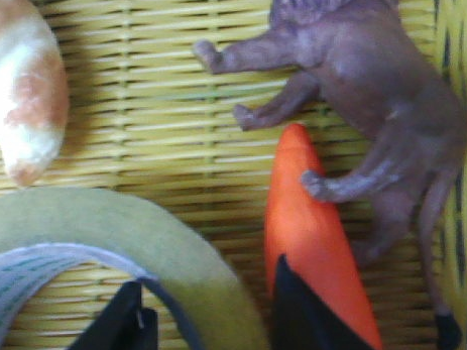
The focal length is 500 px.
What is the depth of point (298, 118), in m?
0.175
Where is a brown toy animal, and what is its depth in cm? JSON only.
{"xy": [336, 28], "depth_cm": 14.3}
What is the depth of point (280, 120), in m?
0.163
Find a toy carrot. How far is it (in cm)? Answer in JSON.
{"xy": [304, 230], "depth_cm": 14.3}
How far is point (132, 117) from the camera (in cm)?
18.2
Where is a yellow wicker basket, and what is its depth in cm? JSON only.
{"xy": [154, 134], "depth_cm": 18.0}
